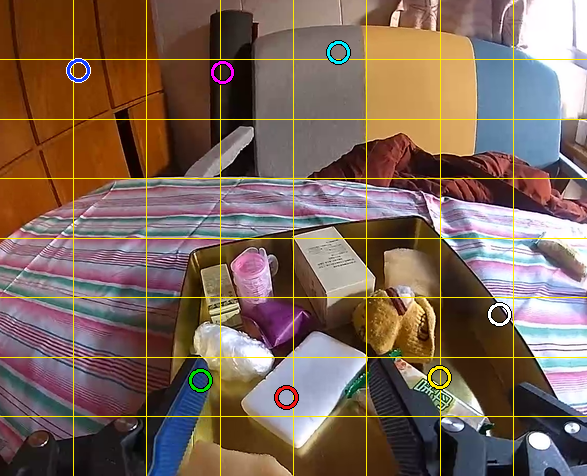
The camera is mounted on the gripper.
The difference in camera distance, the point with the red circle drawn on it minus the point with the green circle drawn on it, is 112 millimetres.
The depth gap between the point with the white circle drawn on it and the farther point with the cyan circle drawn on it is 697 millimetres.
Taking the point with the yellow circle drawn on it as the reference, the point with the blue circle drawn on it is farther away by 532 millimetres.
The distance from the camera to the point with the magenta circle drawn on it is 1080 millimetres.
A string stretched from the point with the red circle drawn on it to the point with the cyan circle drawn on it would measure 1039 millimetres.
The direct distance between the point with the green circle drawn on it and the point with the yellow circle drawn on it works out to 225 millimetres.
